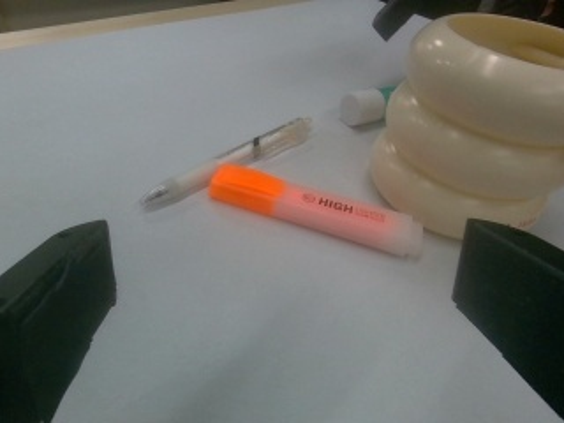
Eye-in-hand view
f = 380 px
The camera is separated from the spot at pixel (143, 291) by 175 millimetres.
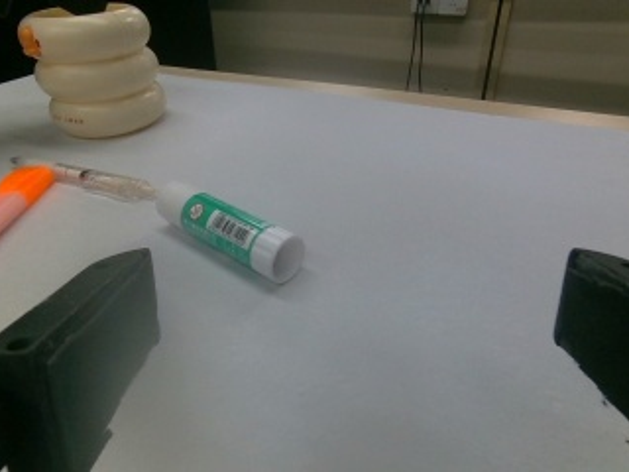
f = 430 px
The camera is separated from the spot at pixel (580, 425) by 147 millimetres.
